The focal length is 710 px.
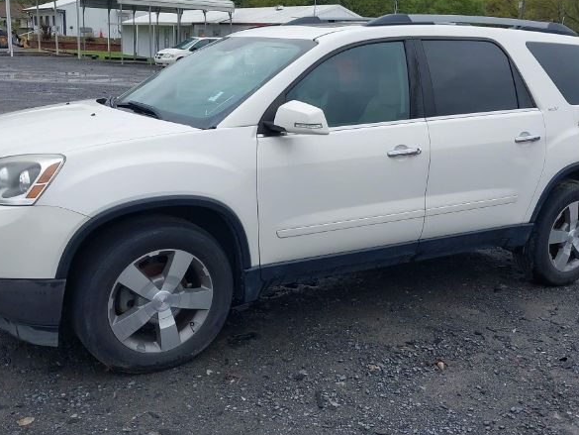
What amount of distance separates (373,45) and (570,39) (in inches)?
74.1

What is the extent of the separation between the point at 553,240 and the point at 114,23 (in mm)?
66943

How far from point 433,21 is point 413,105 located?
0.70 m

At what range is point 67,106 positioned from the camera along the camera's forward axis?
4.55m

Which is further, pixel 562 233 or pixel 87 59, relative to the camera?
pixel 87 59

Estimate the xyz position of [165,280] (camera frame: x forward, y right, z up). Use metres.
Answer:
(3.66, -0.64, -0.33)

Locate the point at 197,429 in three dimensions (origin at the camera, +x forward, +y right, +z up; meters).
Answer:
(3.28, -0.43, -0.98)

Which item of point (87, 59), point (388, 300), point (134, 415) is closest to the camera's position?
point (134, 415)

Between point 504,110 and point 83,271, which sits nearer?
point 83,271

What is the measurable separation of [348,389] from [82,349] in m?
1.52

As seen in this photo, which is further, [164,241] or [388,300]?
[388,300]

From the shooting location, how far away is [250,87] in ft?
13.1

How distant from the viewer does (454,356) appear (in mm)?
4147

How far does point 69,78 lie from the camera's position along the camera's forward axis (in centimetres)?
2386

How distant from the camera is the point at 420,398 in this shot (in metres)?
3.65

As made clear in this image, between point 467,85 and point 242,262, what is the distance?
1.96 metres

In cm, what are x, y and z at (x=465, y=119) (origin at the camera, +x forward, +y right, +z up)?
(454, 113, 63)

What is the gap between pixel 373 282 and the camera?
5.30 metres

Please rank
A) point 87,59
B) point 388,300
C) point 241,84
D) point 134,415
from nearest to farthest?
point 134,415, point 241,84, point 388,300, point 87,59

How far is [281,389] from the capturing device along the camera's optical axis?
3672 millimetres

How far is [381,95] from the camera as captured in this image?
4.33 metres

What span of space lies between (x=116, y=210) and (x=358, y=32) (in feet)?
6.16

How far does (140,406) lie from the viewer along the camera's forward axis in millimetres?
3444
